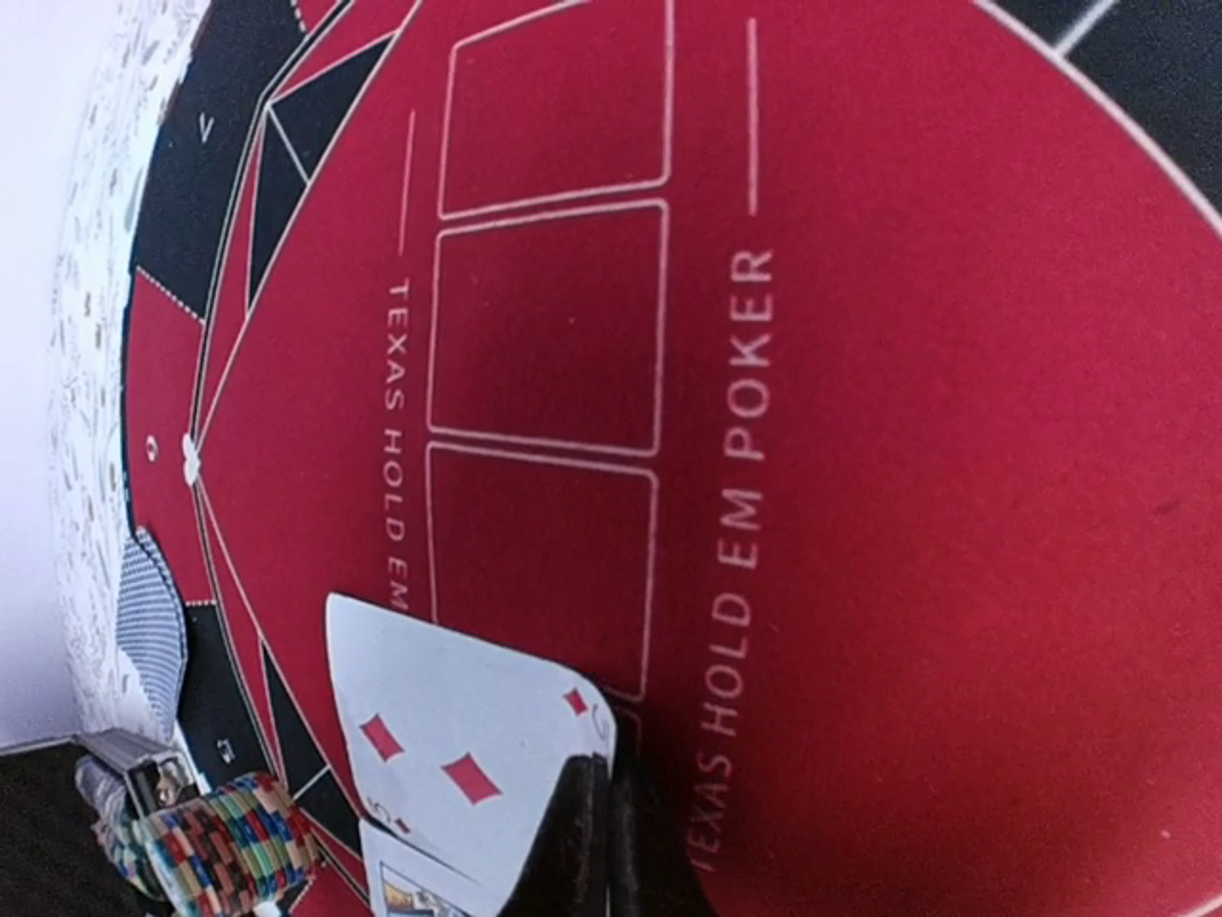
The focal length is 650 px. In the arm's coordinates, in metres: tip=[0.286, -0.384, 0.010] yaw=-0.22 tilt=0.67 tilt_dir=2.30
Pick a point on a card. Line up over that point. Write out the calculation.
Card: at (464, 726)
Where the gripper would land: (617, 773)
Error right in the picture ≈ -0.033 m
Error up in the picture ≈ -0.001 m
Picture right, in the arm's axes = (cos(yaw), sin(yaw)) = (cos(-0.22), sin(-0.22)) = (0.976, -0.218)
Picture up, in the arm's axes = (-sin(yaw), cos(yaw)) = (0.218, 0.976)
Move = error right × picture right + error up × picture up = -0.033 × (0.976, -0.218) + (-0.001) × (0.218, 0.976) = (-0.032, 0.006) m
Goal = tip + move = (0.286, -0.384) + (-0.032, 0.006) = (0.254, -0.378) m
Length of the move = √((-0.032)² + 0.006²) = 0.033 m
Lined up to begin with (within 0.02 m)? 0.033 ≥ 0.02, so no
